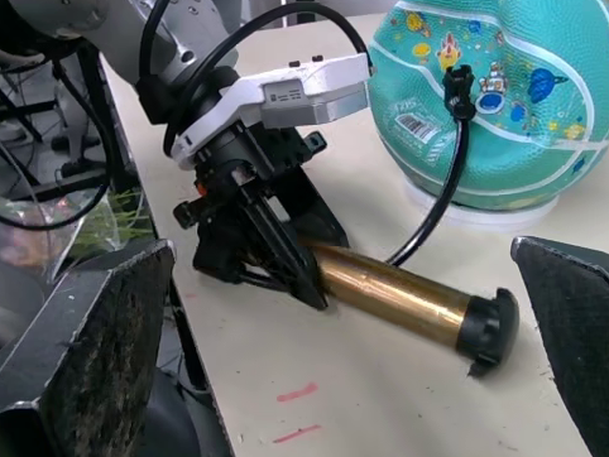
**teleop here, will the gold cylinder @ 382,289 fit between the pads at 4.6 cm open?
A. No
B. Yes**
B.

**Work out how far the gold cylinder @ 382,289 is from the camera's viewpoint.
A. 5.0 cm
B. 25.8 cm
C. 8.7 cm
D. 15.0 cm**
B.

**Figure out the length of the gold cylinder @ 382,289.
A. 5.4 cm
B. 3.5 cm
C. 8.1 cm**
C.

